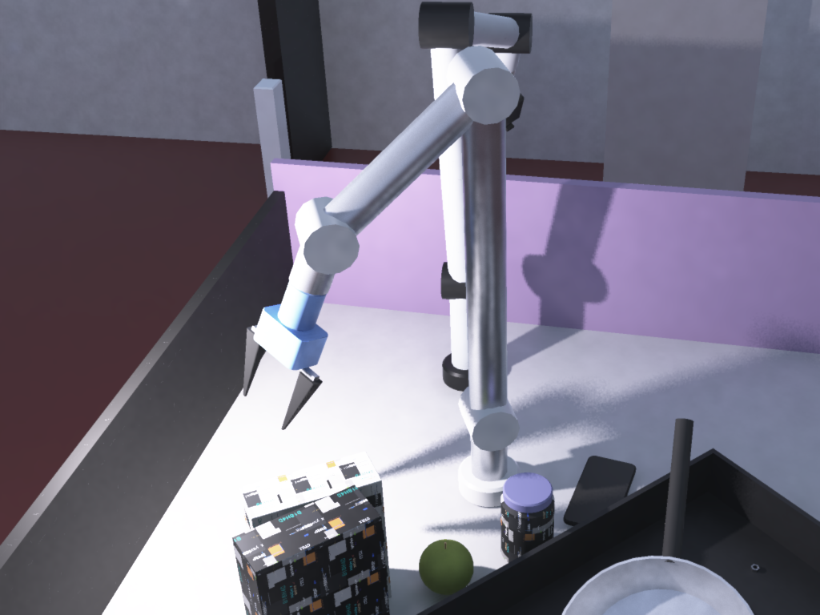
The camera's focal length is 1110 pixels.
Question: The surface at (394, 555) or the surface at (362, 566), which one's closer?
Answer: The surface at (362, 566).

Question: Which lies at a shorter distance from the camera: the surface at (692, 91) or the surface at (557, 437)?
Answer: The surface at (557, 437).

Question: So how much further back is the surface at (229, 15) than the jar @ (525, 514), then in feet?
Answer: 8.6 feet.

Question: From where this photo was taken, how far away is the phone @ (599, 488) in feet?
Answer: 5.2 feet.

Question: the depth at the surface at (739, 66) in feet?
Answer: 10.9 feet.

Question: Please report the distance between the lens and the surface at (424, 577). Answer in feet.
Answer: 4.7 feet.

